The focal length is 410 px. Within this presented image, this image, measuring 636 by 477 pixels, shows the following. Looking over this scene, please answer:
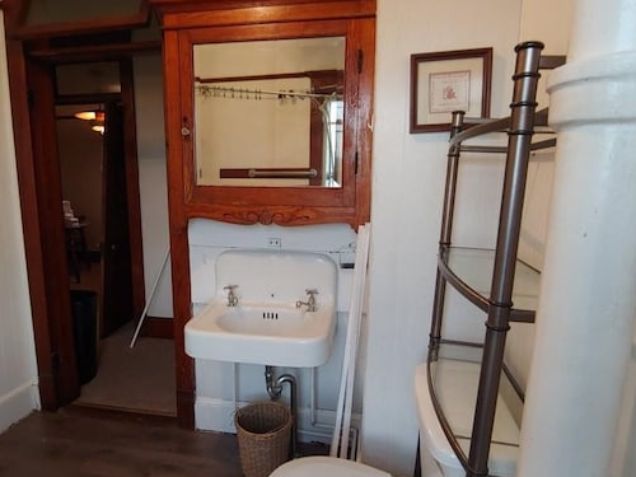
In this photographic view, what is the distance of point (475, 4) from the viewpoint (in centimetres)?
117

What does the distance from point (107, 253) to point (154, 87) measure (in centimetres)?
136

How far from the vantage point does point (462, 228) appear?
1257 millimetres

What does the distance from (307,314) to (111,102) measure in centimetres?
230

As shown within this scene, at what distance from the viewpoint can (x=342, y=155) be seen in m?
1.70

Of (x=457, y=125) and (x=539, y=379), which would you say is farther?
(x=457, y=125)

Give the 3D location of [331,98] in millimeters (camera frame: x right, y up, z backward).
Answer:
(53, 586, -1709)

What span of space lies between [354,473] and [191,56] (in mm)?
1718

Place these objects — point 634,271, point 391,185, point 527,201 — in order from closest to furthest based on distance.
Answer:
point 634,271 → point 527,201 → point 391,185

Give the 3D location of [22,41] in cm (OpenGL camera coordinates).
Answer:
(-146, 97, -196)

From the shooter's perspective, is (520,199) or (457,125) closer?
(520,199)

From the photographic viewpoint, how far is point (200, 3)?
1698 mm

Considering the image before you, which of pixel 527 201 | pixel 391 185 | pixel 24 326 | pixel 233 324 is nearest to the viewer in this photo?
pixel 527 201

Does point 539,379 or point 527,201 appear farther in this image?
point 527,201

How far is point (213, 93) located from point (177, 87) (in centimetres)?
15

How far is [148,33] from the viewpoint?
8.88ft

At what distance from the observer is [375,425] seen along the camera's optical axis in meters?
1.40

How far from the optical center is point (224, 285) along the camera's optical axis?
6.49 ft

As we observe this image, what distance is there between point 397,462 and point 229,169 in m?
1.35

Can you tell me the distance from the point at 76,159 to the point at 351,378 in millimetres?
5380

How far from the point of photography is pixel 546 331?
0.55 meters

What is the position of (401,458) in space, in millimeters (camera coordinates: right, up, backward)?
(287, -764, -1406)

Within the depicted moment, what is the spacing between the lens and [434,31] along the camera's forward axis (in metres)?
1.19
